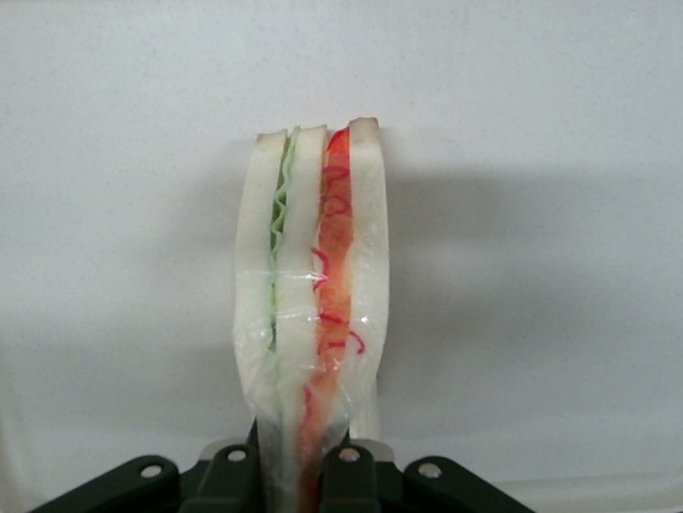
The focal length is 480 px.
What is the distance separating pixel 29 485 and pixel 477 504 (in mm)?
247

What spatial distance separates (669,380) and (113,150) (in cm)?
28.5

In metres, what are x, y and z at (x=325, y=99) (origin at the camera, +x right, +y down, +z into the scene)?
(-0.006, -0.063, 0.196)

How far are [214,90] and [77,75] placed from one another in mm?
53

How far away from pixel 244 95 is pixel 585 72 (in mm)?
139

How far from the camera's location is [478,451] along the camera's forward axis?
25.0cm

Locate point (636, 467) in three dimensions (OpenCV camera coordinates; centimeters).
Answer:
(16.0, 11.4, 25.6)

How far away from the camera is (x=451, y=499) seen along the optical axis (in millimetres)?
98

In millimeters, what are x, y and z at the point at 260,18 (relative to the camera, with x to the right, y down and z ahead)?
(-31, -92, 186)

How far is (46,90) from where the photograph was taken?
19.1 cm

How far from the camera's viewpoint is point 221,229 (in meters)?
0.210

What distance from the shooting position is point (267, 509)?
0.393 feet

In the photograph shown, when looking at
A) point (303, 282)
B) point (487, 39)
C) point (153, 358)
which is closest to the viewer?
point (303, 282)

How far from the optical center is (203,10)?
185 millimetres

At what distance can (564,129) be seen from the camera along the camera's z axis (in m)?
0.203

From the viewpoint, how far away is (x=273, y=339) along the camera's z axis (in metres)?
0.133

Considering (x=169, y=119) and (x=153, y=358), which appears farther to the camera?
(x=153, y=358)

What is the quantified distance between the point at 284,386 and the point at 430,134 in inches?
4.91

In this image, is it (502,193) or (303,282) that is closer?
(303,282)

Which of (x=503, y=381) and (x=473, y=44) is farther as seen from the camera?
(x=503, y=381)

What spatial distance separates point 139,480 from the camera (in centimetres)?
10.5

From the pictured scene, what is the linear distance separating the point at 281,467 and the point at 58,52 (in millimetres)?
176

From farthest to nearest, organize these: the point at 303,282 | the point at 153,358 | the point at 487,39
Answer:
the point at 153,358
the point at 487,39
the point at 303,282
